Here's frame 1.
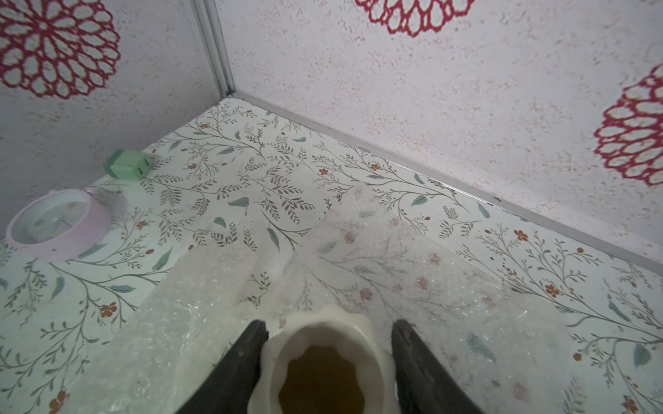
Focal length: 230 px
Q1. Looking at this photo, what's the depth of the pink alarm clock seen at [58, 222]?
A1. ~11.5 inches.

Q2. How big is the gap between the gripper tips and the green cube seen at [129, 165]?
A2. ~16.2 inches.

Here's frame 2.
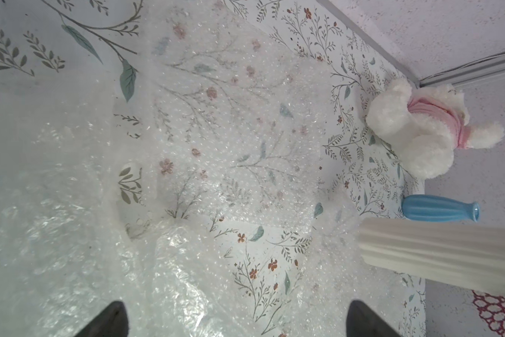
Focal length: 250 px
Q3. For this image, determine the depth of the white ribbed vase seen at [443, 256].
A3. ~10.2 inches.

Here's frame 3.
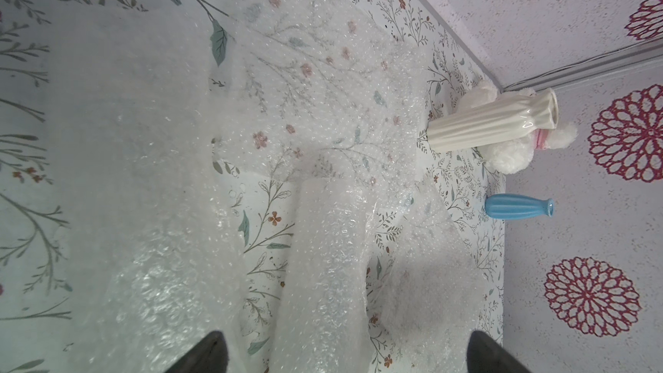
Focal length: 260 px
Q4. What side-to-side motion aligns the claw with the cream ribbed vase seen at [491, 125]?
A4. 8.5 inches to the right.

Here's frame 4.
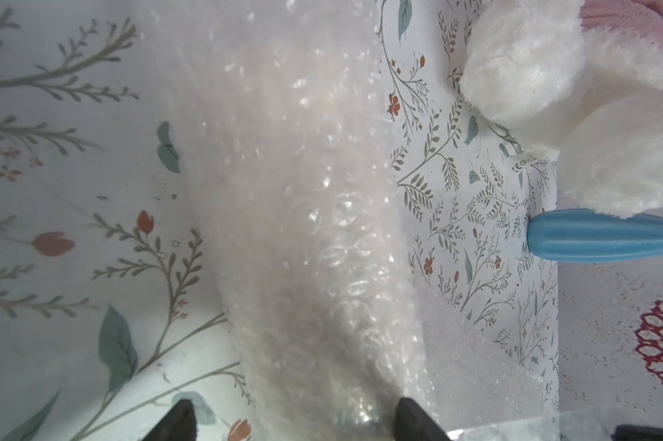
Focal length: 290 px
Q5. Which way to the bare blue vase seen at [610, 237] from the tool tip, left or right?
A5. Right.

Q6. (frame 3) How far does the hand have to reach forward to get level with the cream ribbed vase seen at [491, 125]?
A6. ~13.3 inches.

